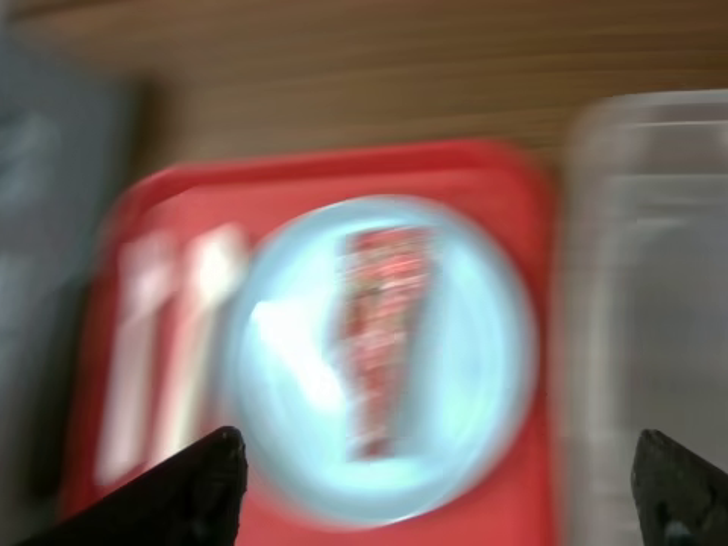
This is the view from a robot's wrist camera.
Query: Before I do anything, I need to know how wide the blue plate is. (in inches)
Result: Approx. 7.5 inches
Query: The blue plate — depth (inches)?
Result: Approx. 10.7 inches
